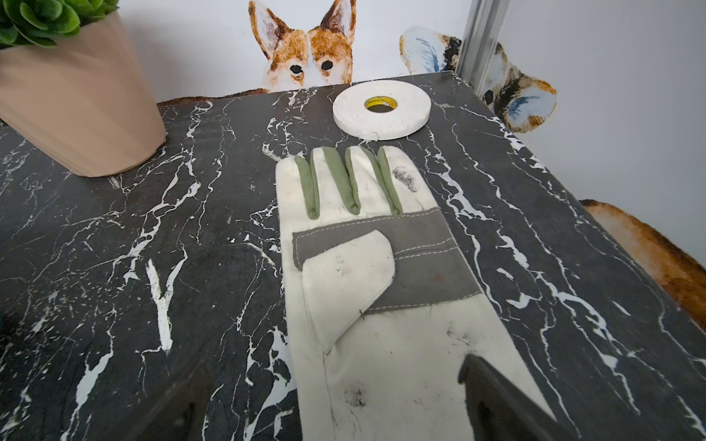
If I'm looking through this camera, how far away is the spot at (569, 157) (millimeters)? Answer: 309 mm
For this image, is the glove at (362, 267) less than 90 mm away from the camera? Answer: nope
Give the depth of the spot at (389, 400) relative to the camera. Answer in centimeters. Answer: 14.8 cm
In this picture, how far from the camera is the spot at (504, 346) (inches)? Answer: 6.5 in
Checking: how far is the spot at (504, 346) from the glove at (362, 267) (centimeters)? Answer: 9.7 cm
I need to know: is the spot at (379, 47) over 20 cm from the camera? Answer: yep
